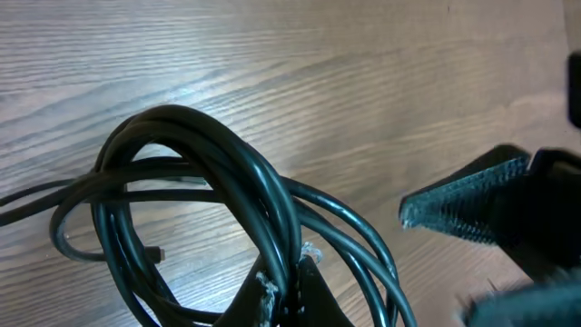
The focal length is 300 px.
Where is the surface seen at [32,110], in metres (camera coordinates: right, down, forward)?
(-0.213, -0.044, 0.240)

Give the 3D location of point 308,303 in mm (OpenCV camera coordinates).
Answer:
(4, 30, 62)

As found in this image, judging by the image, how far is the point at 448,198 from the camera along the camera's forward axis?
0.576 feet

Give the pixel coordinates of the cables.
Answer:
[195,172]

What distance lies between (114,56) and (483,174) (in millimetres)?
307

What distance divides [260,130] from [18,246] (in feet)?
0.757

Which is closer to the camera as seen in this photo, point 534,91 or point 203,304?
point 203,304

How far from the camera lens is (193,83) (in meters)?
0.296

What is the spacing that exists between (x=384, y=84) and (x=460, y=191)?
267mm

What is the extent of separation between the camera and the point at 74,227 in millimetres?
251

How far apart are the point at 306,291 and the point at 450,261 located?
0.482 metres

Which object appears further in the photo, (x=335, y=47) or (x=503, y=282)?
(x=503, y=282)

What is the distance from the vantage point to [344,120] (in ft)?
1.235

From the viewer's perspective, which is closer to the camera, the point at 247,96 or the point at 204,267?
the point at 204,267

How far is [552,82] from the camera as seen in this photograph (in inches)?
24.01

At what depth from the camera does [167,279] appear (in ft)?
0.927

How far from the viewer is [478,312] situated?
4.68 inches

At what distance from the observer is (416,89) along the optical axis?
1.422 ft
